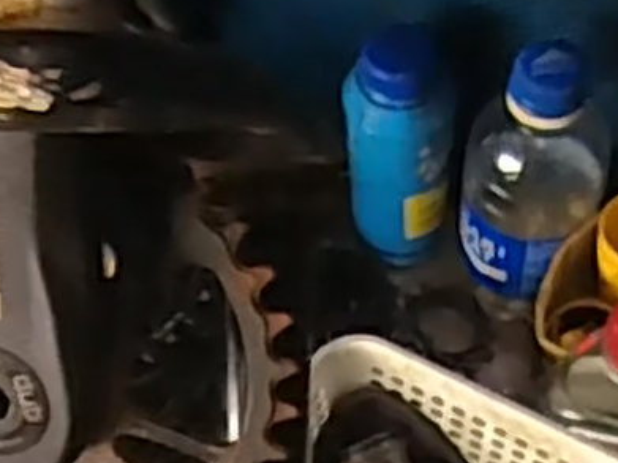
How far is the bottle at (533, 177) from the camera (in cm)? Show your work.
Edges: (544, 40), (516, 315)
Real size ~ 12.3 cm
Size in the image = sqrt((544 - 516)**2 + (315 - 40)**2) = 276 px
Focal length ~ 1230 px
Depth = focal length * real size / size in the image = 1230 * 12.3 / 276 = 54.8 cm
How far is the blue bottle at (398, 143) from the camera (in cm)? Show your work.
Edges: (397, 24), (397, 265)
Real size ~ 11.3 cm
Size in the image = 265 - 24 = 241 px
Depth = focal length * real size / size in the image = 1230 * 11.3 / 241 = 57.7 cm
